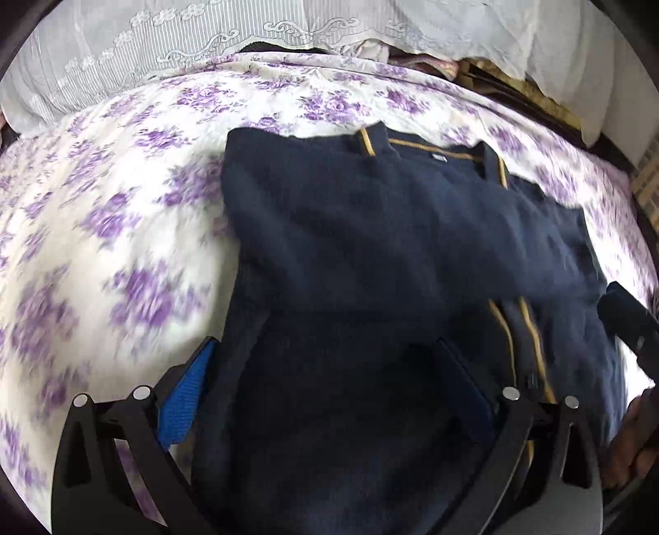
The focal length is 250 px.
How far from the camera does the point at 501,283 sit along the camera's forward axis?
118mm

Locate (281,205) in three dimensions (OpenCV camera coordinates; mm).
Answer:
(-25, -36, 137)

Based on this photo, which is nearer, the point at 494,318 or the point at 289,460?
the point at 289,460

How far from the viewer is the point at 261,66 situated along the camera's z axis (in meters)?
0.266

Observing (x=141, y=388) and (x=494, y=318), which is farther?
(x=494, y=318)

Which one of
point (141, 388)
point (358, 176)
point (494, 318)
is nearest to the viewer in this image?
point (141, 388)

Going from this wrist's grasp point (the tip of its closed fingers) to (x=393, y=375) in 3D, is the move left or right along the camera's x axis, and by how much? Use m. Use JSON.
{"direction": "right", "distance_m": 0.029}

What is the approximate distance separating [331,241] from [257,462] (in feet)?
0.357

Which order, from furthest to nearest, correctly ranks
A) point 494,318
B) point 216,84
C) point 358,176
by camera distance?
point 216,84
point 358,176
point 494,318

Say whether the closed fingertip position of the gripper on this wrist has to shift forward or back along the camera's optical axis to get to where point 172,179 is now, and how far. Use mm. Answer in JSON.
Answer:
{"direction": "forward", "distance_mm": 26}

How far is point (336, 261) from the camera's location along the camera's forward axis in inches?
4.61

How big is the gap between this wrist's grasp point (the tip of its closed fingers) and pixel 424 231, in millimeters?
79

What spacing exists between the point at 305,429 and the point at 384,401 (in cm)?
3.5

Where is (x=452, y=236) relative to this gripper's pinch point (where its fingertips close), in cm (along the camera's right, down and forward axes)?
(7.3, -5.4, 0.1)

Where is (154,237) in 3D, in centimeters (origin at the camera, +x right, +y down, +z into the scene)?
(-10.5, -2.0, 12.8)

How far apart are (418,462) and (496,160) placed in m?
0.269

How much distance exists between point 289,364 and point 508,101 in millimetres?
639

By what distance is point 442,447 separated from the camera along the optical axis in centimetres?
8.3

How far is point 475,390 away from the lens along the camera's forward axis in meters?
0.068

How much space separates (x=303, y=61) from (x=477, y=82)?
0.376 metres

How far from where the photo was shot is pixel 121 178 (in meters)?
0.141

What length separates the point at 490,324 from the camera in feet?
0.348

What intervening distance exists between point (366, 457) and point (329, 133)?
24.5cm

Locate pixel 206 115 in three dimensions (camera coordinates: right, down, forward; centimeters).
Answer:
(-12.4, -16.1, 20.5)

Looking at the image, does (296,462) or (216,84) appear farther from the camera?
(216,84)

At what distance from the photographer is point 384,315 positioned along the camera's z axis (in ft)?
0.348

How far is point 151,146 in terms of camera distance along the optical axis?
0.168 meters
